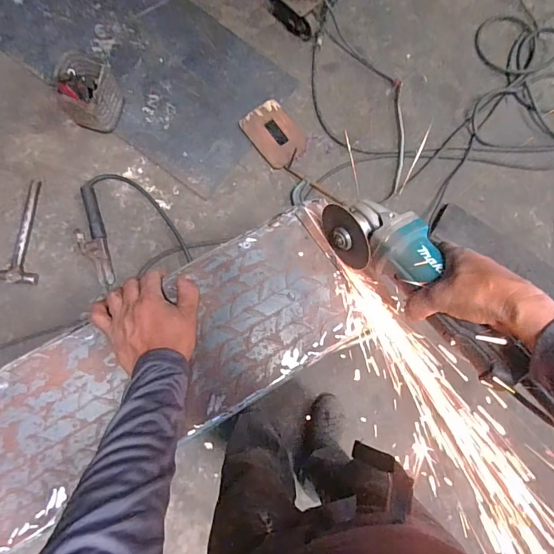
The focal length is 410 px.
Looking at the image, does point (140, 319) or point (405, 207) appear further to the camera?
point (405, 207)

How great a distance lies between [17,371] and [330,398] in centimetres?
96.0

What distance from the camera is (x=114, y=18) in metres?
1.400

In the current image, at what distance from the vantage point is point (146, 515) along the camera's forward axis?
328 millimetres

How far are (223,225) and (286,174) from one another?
0.275 meters

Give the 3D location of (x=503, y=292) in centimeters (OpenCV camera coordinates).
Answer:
(21.1, 1.4, 38.4)

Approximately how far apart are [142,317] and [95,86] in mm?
985

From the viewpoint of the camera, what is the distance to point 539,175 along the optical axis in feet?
4.968

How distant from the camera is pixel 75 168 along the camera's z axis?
4.327 ft

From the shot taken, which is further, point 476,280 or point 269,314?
point 269,314

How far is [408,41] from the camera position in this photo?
5.144 ft

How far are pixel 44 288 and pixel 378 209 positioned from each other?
3.763 ft

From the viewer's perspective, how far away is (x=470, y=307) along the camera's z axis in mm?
407

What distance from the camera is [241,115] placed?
1395 millimetres

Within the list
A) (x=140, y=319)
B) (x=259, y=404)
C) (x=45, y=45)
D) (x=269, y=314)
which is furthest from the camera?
(x=45, y=45)

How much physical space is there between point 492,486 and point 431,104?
134.7 cm

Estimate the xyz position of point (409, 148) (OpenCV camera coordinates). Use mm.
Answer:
(466, -452, 1445)

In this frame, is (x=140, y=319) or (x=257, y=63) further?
(x=257, y=63)

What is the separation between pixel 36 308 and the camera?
1.265 m

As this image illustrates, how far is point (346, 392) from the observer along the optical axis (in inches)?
52.96

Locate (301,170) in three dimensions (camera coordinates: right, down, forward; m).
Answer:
(0.083, -0.360, 1.392)

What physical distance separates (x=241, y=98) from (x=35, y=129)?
67.5 cm

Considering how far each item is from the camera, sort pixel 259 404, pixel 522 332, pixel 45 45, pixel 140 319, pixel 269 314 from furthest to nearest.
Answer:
1. pixel 45 45
2. pixel 259 404
3. pixel 269 314
4. pixel 140 319
5. pixel 522 332
